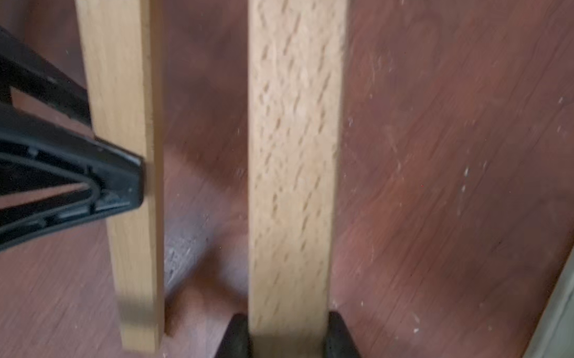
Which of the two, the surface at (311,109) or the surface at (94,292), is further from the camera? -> surface at (94,292)
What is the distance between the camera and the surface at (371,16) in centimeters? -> 19.2
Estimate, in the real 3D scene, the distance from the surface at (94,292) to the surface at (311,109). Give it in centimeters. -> 21.1
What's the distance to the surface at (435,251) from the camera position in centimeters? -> 17.9
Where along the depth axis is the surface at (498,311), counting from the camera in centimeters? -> 17.2
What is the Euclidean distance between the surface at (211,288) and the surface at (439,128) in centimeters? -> 14.8
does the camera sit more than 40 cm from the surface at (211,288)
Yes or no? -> No
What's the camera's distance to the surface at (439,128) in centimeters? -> 18.1
